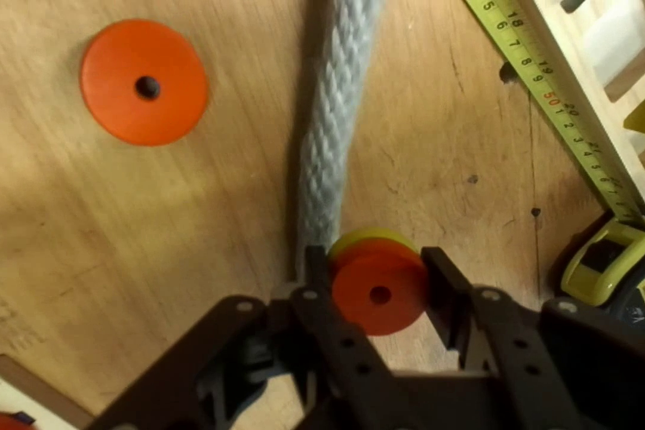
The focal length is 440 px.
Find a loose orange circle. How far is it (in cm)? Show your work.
Pixel: (144, 122)
Endpoints: (80, 82), (208, 82)
Span in the image = 208 - 80 = 128 px
Actual span ~ 3.6 cm
Distance from the camera = focal length * actual span / span in the image = 440 * 3.6 / 128 = 12.4 cm
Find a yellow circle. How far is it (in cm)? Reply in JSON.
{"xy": [372, 233], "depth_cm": 15.8}
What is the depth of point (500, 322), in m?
0.106
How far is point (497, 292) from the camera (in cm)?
12.8
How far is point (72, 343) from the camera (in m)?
0.181
